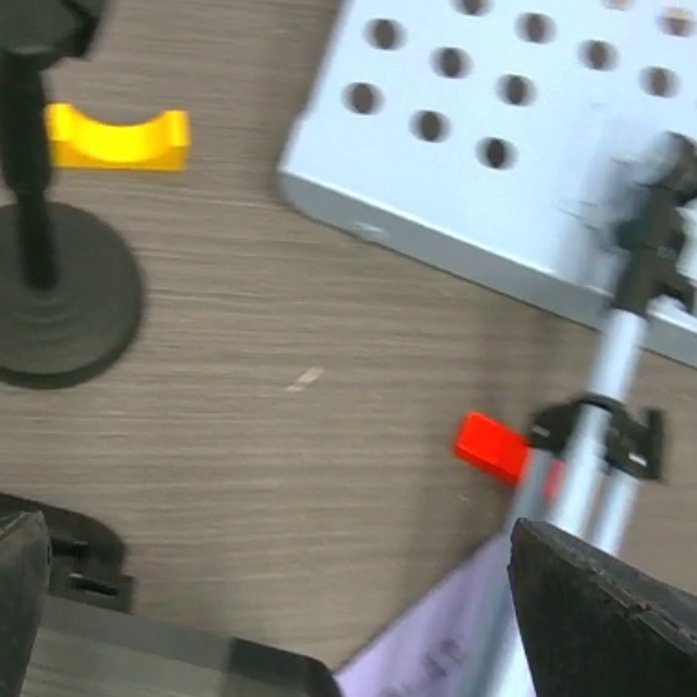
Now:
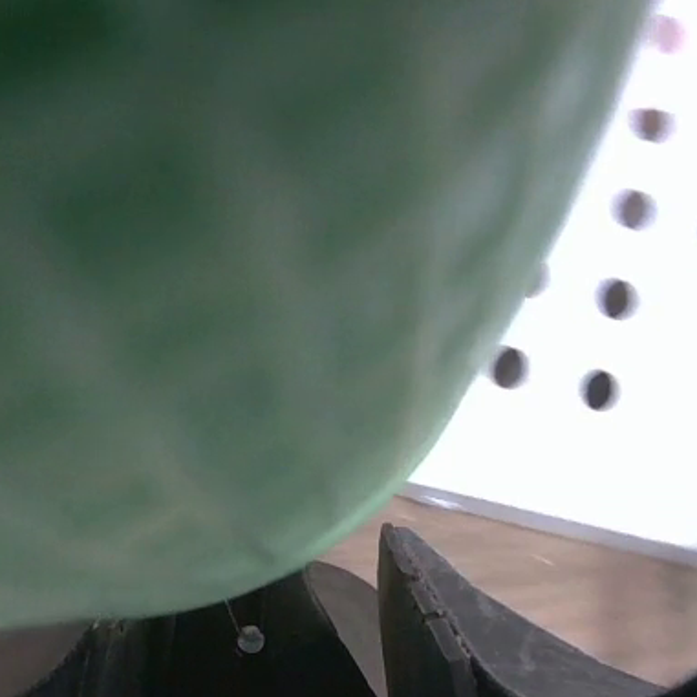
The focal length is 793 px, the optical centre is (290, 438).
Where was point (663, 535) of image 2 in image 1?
[533, 264]
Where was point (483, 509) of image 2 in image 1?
[404, 239]
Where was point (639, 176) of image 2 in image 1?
[544, 5]
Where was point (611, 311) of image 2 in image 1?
[515, 100]
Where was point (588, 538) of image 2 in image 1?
[480, 277]
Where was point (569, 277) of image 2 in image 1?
[485, 68]
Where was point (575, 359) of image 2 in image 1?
[482, 128]
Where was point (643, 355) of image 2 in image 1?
[533, 133]
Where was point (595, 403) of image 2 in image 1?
[494, 162]
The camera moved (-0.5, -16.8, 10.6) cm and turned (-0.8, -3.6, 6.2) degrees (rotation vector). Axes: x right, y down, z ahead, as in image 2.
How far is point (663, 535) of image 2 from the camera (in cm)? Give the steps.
In image 1: (533, 264)
Lens distortion: small
Without the rotation = (533, 264) rotated by (0.8, 3.6, -6.2) degrees = (568, 220)
Shift in y = 220 − 535 = -315 px
Pixels from centre = 220 − 438 = -218 px
Depth = (focal length × move down − pixels from centre × move ahead) ÷ shift = (793 × (-16.8) − (-218) × 10.6) ÷ (-315) = (-13322.4 − (-2310.8)) ÷ (-315) = -11011.6 ÷ (-315) = 35.0 cm
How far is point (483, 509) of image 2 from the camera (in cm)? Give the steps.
In image 1: (404, 239)
Lens distortion: small
Without the rotation = (404, 239) rotated by (0.8, 3.6, -6.2) degrees = (433, 211)
Shift in y = 211 − 509 = -298 px
Pixels from centre = 211 − 438 = -227 px
Depth = (focal length × move down − pixels from centre × move ahead) ÷ shift = (793 × (-16.8) − (-227) × 10.6) ÷ (-298) = (-13322.4 − (-2406.2)) ÷ (-298) = -10916.2 ÷ (-298) = 36.6 cm
